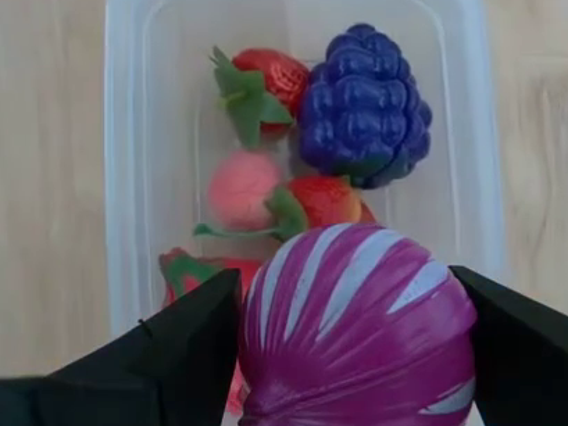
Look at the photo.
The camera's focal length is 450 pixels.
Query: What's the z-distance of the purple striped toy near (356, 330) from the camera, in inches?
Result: 3.1 in
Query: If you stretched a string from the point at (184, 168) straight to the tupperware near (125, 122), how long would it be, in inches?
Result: 1.2 in
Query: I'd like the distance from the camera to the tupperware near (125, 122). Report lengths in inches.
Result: 7.4 in
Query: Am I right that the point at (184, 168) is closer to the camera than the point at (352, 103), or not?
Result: Nope
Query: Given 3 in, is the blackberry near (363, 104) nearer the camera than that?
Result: Nope
